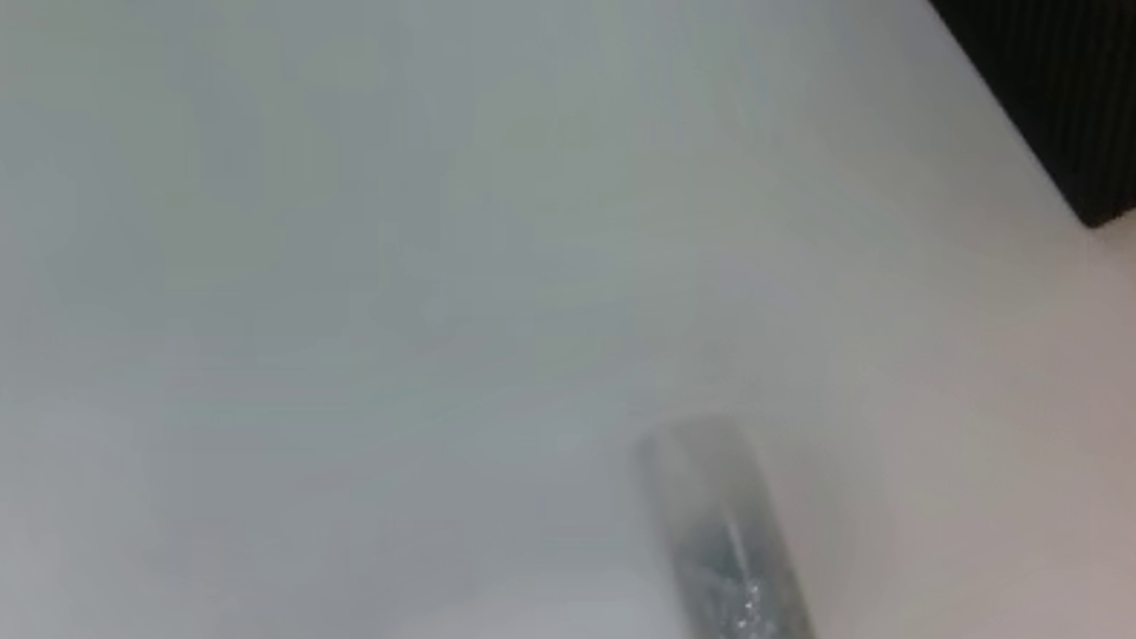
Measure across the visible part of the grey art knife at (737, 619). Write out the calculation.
True size ≈ 1.6 cm
Endpoints: (692, 634), (802, 598)
Size in pixels = √((802 − 692)² + (634 − 598)²) = 116 px
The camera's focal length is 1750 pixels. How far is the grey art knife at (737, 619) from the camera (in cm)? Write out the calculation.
Depth = focal length × true size ÷ size in pixels = 1750 × 1.6 ÷ 116 = 24.1 cm
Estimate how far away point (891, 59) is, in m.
0.277
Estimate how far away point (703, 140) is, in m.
0.269
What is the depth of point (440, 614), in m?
0.243
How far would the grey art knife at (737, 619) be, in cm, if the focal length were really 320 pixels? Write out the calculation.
Depth = focal length × true size ÷ size in pixels = 320 × 1.6 ÷ 116 = 4.4 cm
